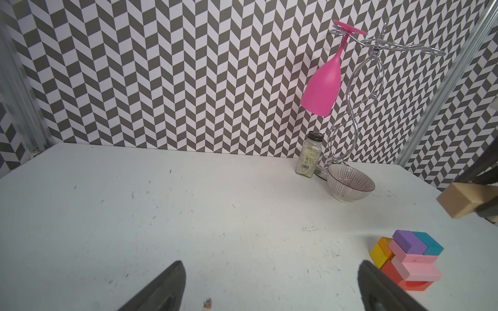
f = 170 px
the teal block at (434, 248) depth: 25.4cm
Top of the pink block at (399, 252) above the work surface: 5.9cm
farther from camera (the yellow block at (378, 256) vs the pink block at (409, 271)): The yellow block
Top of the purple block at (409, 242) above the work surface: 7.6cm
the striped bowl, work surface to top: 5.9cm
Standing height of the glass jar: 11.3cm
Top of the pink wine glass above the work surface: 26.7cm
